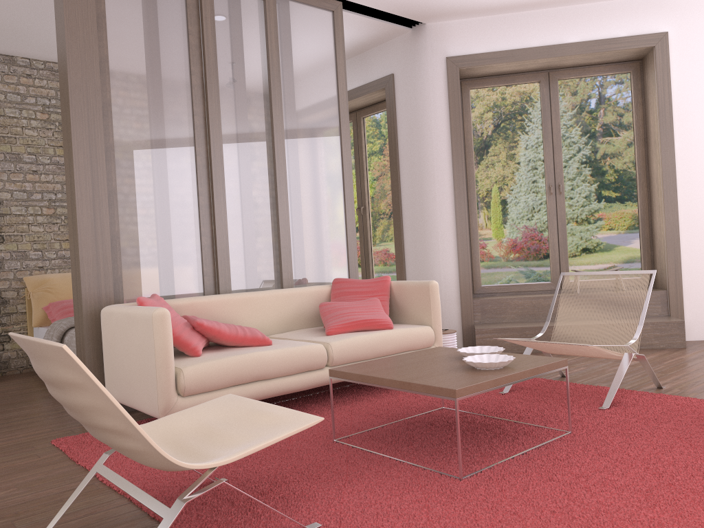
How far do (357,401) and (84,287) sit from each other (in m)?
1.90

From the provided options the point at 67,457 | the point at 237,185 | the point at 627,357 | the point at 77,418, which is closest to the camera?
the point at 77,418

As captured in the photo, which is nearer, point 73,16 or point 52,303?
point 73,16

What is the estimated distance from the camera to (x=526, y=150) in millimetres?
6266

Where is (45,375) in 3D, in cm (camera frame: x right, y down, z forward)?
(-95, 34, 189)

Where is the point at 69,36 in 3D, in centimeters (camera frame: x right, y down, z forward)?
(-180, -145, 388)

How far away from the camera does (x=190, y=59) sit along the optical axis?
4.53 meters

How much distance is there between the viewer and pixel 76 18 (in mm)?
3918

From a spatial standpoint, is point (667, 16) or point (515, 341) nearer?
point (515, 341)

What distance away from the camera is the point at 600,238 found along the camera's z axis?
20.2ft

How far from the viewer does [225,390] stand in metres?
3.39

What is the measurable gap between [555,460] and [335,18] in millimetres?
4139

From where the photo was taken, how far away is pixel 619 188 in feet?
20.1

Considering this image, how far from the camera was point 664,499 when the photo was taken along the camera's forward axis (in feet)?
7.16

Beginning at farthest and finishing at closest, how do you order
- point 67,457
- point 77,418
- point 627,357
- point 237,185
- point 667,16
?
point 667,16
point 237,185
point 627,357
point 67,457
point 77,418

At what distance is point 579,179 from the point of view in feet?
20.3

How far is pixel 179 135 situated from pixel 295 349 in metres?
1.90

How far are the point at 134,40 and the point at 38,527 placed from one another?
325 cm

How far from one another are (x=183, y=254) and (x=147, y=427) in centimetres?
220

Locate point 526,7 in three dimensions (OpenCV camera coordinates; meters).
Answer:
(1.66, -2.44, 5.79)

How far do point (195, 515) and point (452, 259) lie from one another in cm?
419

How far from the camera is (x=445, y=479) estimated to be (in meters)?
2.52
